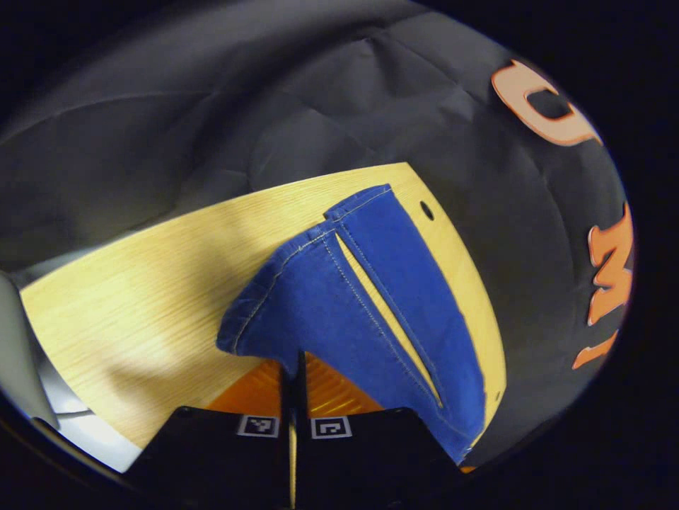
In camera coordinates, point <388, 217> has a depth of 35.4cm.
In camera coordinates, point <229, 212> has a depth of 17.6cm.
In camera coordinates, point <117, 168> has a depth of 28.4cm.
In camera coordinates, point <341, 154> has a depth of 65.0cm.
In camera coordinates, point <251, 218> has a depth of 18.8cm.
